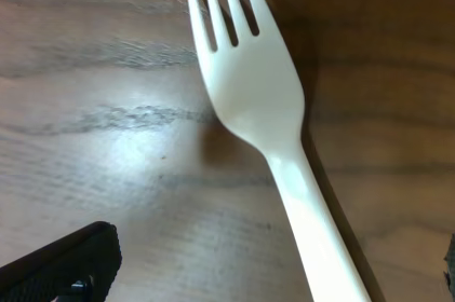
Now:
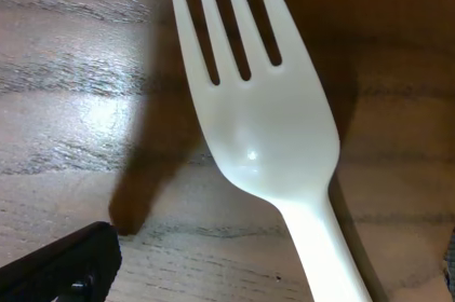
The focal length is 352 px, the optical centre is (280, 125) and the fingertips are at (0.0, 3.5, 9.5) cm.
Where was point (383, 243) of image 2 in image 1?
[353, 193]
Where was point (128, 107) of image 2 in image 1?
[155, 76]
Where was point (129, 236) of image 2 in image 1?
[149, 186]
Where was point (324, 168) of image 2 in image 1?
[294, 116]
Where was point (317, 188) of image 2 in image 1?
[290, 133]
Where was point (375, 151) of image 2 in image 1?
[338, 109]
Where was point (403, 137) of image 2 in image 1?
[358, 97]
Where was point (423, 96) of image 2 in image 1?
[368, 64]
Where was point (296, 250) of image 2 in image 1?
[281, 200]
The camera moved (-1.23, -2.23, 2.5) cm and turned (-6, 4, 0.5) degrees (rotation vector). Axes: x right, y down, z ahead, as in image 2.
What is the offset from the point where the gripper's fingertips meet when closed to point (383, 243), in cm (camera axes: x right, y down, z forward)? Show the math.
Match in image 1: (353, 193)
Lens distortion: small
With the camera's turn undone = (353, 193) rotated by (6, -4, -0.5) degrees = (327, 154)
Shift in y = 154 - 243 = -89 px
Pixels from centre = 154 - 125 = 29 px
Depth = (focal length * move down - pixels from centre * move ahead) / shift = (352 * (-2.23) - 29 * 2.5) / (-89) = (-784.96 - 72.5) / (-89) = -857.46 / (-89) = 9.6 cm
Right of the camera = (x - centre x) * depth / focal length = (383 - 280) * 9.6 / 352 = 2.8 cm
Down from the camera = (y - centre y) * depth / focal length = (243 - 125) * 9.6 / 352 = 3.2 cm
From the fingertips = (right, down, depth) - fingertips = (2.8, 3.2, 9.6) - (0.0, 3.5, 9.5) = (2.8, -0.3, 0.1) cm
Between the fingers? maybe
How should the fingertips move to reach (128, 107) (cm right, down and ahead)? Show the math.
Match in image 1: (155, 76)
Lens distortion: small
With the camera's turn undone = (155, 76) rotated by (6, -4, -0.5) degrees = (123, 37)
Shift in y = 37 - 107 = -70 px
Pixels from centre = 37 - 125 = -88 px
Depth = (focal length * move down - pixels from centre * move ahead) / shift = (352 * (-2.23) - (-88) * 2.5) / (-70) = (-784.96 - (-220)) / (-70) = -564.96 / (-70) = 8.1 cm
Right of the camera = (x - centre x) * depth / focal length = (128 - 280) * 8.1 / 352 = -3.5 cm
Down from the camera = (y - centre y) * depth / focal length = (107 - 125) * 8.1 / 352 = -0.4 cm
From the fingertips = (right, down, depth) - fingertips = (-3.5, -0.4, 8.1) - (0.0, 3.5, 9.5) = (-3.5, -3.9, -1.4) cm
Between the fingers? no
